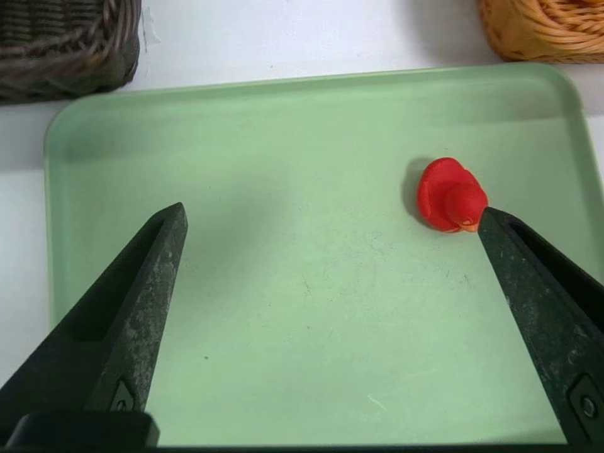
Q1. How much is the distance from the surface at (211, 245) to the surface at (295, 160)?
A1. Approximately 8.4 cm.

Q2. How far from the camera would you say the surface at (295, 160) is?
A2. Approximately 29.2 cm.

Q3. Looking at this photo, is the surface at (211, 245) or the surface at (10, 405) farther from where the picture was taken?
A3. The surface at (211, 245).

Q4. the surface at (525, 180) further than 50 cm from cam
A4. No.

Q5. In this picture, how far from the camera is the surface at (423, 248)?
A5. Approximately 28.8 cm.

